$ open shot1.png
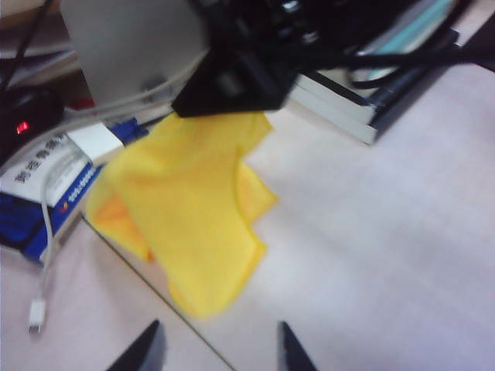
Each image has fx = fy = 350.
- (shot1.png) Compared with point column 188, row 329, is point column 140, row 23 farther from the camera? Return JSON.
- {"answer": true}
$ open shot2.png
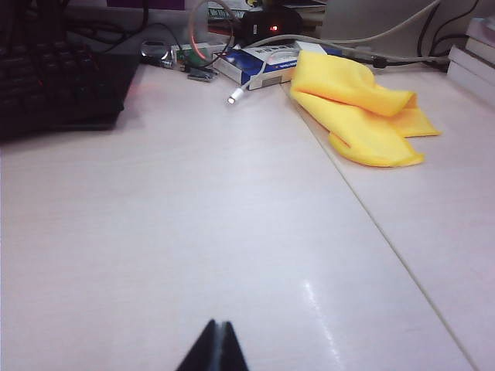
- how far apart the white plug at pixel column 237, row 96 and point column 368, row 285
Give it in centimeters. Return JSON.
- {"answer_cm": 29.9}
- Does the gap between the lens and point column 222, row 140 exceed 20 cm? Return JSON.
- {"answer": true}
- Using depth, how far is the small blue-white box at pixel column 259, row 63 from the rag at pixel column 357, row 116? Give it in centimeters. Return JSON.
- {"answer_cm": 18.6}
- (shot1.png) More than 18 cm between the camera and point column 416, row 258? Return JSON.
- {"answer": true}
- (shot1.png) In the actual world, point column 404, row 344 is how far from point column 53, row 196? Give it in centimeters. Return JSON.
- {"answer_cm": 37.6}
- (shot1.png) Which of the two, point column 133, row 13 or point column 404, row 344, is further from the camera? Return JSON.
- {"answer": "point column 133, row 13"}
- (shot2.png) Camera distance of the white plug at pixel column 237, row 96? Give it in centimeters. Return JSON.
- {"answer_cm": 46.4}
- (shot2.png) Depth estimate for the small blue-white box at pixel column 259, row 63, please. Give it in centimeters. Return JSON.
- {"answer_cm": 53.6}
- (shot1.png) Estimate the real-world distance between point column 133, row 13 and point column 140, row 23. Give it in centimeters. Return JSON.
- {"answer_cm": 1.6}
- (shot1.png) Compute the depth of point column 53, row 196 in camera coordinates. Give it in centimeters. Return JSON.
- {"answer_cm": 37.0}
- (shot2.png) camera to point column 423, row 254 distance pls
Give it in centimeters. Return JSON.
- {"answer_cm": 29.2}
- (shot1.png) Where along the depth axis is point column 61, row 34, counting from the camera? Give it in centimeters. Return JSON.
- {"answer_cm": 41.1}
